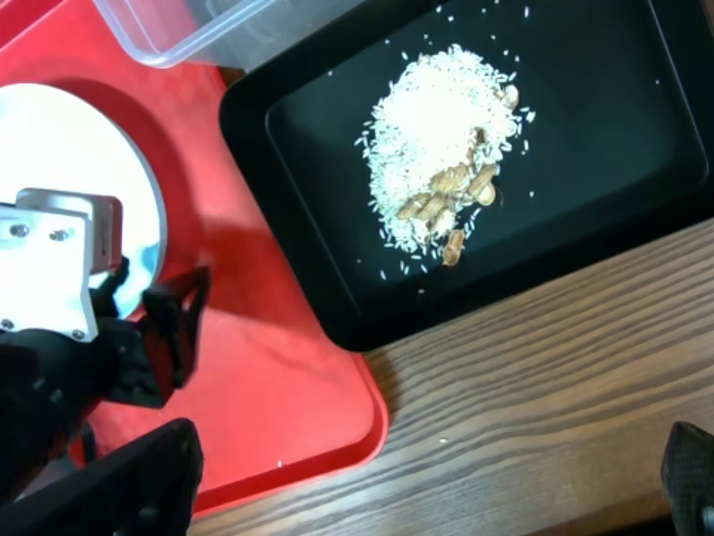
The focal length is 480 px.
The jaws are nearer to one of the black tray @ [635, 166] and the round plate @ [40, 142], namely the black tray.
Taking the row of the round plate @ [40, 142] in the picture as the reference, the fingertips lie below it.
